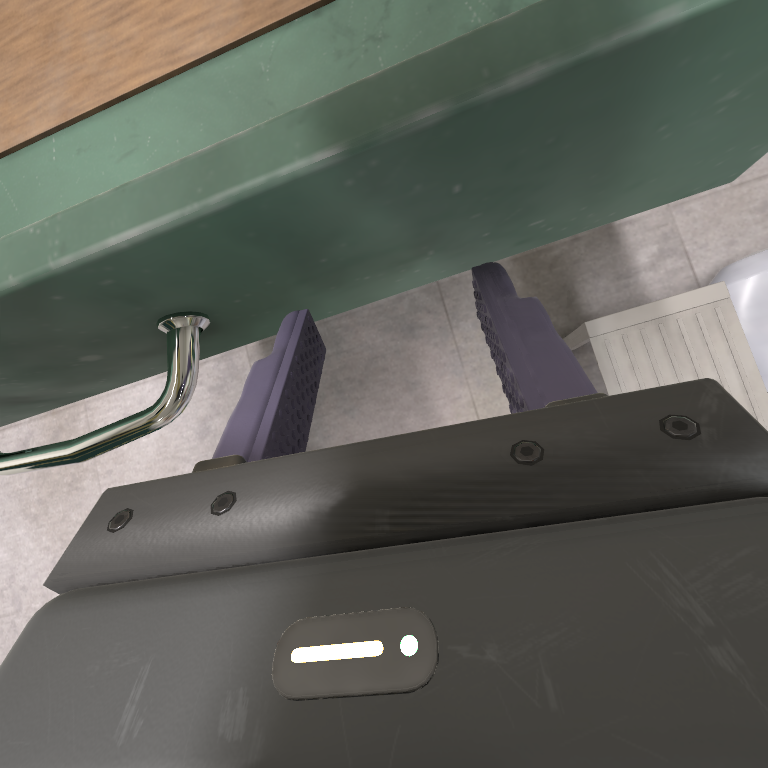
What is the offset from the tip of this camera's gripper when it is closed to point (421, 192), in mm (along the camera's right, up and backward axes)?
(8, 32, 26)

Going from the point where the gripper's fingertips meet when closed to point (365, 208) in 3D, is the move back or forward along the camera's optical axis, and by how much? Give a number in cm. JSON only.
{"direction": "back", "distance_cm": 2.6}

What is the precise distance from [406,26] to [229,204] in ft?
0.627

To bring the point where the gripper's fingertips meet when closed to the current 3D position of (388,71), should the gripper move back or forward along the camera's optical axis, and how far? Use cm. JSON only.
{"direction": "back", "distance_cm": 5.3}

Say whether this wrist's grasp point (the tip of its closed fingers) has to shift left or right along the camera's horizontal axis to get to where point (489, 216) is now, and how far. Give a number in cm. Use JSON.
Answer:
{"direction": "right", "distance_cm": 3.7}

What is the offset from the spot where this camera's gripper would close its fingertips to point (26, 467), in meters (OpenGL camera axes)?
(-0.164, -0.065, -0.027)

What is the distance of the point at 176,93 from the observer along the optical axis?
0.242m

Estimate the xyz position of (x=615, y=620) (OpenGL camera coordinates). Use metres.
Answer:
(0.023, -0.024, -0.040)

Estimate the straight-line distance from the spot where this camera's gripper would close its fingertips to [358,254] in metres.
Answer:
0.027

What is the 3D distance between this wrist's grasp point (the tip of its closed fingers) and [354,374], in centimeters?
83.8

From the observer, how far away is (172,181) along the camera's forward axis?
107 millimetres

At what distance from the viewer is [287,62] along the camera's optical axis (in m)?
0.228

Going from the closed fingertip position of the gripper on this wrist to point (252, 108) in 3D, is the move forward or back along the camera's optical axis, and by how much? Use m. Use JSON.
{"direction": "forward", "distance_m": 0.081}

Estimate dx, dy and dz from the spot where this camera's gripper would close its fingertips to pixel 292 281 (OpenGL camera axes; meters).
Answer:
(-0.041, 0.014, -0.012)

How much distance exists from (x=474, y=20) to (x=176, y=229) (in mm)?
207

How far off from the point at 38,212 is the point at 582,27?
319mm

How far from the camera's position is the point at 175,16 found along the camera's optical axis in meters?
0.241

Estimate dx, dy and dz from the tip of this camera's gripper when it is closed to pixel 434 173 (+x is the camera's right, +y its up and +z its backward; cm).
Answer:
(1.1, 3.4, 3.4)

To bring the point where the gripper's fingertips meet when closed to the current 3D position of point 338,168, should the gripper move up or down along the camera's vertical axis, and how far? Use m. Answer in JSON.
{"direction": "up", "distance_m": 0.028}

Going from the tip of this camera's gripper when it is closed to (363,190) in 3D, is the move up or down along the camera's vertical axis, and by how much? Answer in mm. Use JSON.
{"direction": "up", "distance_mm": 29}
